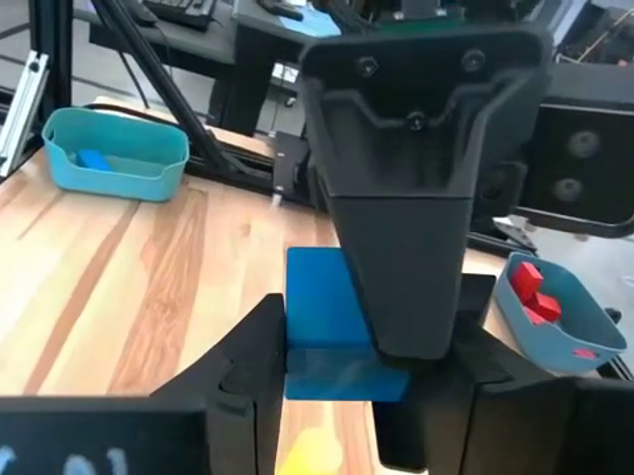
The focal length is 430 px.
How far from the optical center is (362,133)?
10.7 centimetres

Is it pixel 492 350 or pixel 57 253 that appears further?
pixel 57 253

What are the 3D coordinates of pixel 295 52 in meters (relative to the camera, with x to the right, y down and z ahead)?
(-0.049, -0.403, 0.929)

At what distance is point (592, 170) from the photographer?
0.15m

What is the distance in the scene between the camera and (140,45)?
1.657 feet

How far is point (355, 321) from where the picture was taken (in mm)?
95

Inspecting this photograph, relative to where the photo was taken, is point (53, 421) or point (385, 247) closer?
point (53, 421)

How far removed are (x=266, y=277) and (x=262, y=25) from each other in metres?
0.64

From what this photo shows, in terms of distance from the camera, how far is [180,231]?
1.601 feet

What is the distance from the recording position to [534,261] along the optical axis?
0.59 m

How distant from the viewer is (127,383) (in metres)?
0.32

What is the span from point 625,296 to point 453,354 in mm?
3429

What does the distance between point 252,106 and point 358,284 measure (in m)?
0.96

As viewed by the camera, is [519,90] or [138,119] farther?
[138,119]

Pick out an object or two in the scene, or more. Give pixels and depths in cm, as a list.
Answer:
- yellow block [313, 454]: 33.0 cm

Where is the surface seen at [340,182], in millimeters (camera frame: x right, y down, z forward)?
(5, -12, 97)

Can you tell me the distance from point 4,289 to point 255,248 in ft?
0.83

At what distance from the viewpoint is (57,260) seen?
0.39 meters
